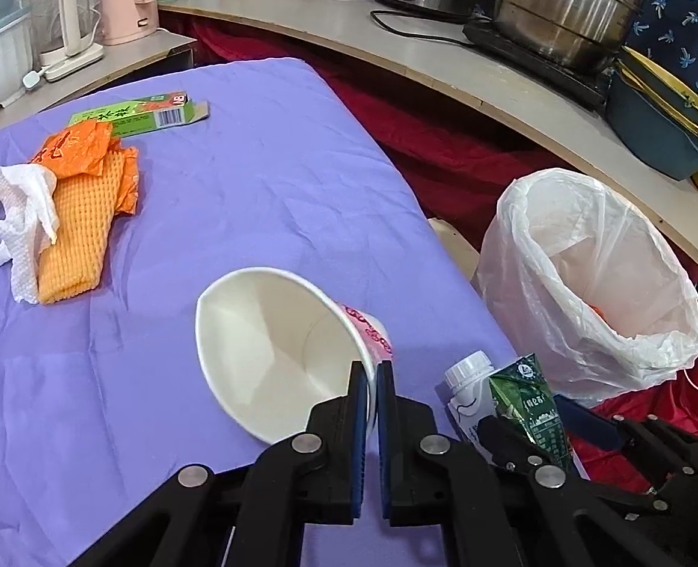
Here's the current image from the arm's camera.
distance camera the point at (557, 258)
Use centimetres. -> around 44.2 centimetres
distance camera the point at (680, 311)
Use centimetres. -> around 27.7 centimetres
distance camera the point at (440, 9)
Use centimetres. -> around 63.0 centimetres
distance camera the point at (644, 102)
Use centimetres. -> around 35.8 centimetres
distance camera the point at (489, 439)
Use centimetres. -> around 16.8 centimetres
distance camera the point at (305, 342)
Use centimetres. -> around 15.4 centimetres
